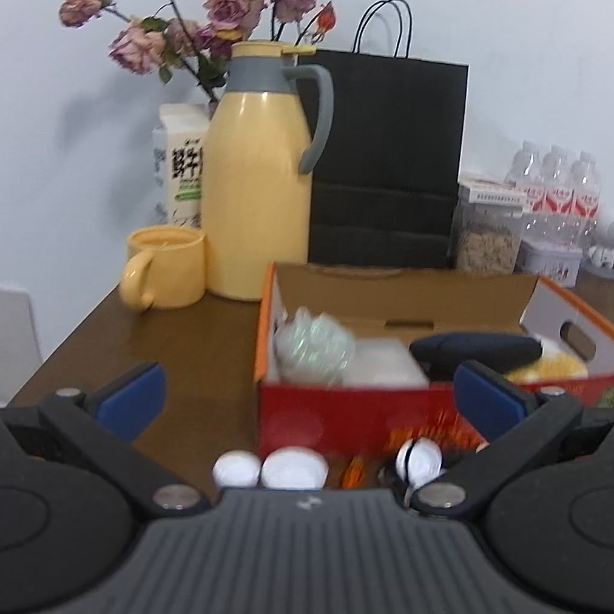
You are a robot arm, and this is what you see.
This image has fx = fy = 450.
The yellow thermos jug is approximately 5.2 in in width.
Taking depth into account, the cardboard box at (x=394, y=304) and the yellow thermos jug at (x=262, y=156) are 8.9 in apart.
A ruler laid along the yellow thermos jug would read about 12.3 in.
